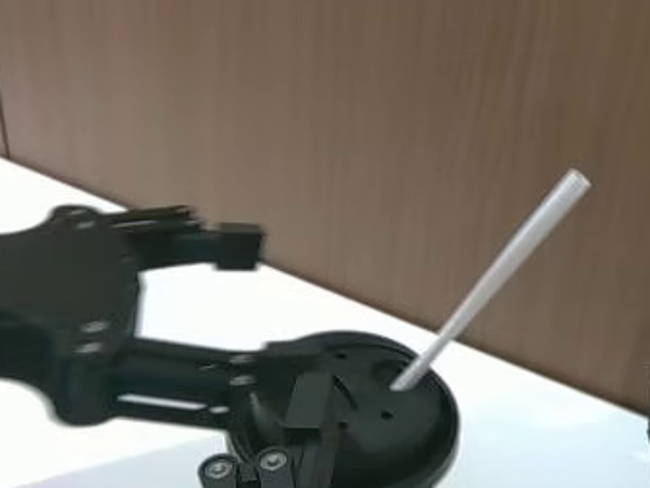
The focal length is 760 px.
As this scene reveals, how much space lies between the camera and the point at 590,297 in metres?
0.40

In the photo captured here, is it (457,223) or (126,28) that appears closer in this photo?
(457,223)

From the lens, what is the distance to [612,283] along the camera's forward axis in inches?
15.34

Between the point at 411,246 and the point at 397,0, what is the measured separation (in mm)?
144

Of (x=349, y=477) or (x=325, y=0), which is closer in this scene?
(x=349, y=477)

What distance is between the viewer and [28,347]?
216 millimetres

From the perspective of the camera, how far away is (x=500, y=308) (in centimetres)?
44.1

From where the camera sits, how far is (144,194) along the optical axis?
59.0 cm

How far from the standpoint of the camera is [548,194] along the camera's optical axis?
39.1 cm

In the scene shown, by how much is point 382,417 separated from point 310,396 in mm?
104

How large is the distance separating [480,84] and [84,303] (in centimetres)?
24.2

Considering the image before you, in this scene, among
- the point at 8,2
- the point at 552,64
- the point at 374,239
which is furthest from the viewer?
the point at 8,2

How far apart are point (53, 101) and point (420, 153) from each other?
32.3 centimetres

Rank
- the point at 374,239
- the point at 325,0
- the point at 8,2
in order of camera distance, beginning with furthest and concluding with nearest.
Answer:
1. the point at 8,2
2. the point at 374,239
3. the point at 325,0

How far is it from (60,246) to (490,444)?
0.818ft

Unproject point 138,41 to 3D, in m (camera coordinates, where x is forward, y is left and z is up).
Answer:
(0.526, 0.121, 0.134)

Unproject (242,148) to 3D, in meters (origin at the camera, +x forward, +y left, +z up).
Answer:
(0.508, 0.051, 0.062)

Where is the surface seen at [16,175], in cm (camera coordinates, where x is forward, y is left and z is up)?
(63.2, 23.7, 5.4)

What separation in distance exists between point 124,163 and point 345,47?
0.761 ft

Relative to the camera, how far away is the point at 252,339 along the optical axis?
465 mm

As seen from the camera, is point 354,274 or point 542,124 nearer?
point 542,124

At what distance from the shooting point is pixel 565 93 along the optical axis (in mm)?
362

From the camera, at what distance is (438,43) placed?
39.3 centimetres
